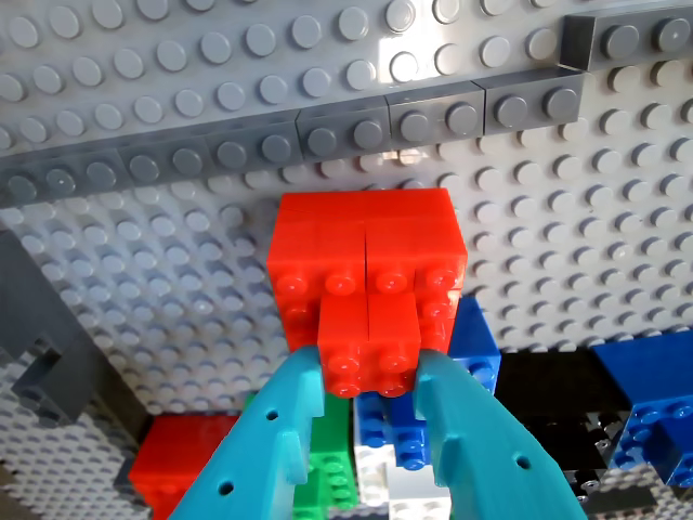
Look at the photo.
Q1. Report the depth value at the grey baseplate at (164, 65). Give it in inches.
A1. The grey baseplate at (164, 65) sits 2.5 in from the camera.

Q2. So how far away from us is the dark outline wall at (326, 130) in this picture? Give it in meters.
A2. Looking through the camera, the dark outline wall at (326, 130) is about 0.062 m away.

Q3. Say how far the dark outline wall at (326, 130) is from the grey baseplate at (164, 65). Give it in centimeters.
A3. Measured in 3D, the distance from the dark outline wall at (326, 130) to the grey baseplate at (164, 65) is 3.0 cm.

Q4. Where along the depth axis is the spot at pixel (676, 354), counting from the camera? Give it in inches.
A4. The depth of the spot at pixel (676, 354) is 3.8 in.

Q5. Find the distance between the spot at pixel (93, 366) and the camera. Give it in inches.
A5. The spot at pixel (93, 366) is at a depth of 4.0 in.

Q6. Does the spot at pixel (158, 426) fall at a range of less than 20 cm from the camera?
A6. yes

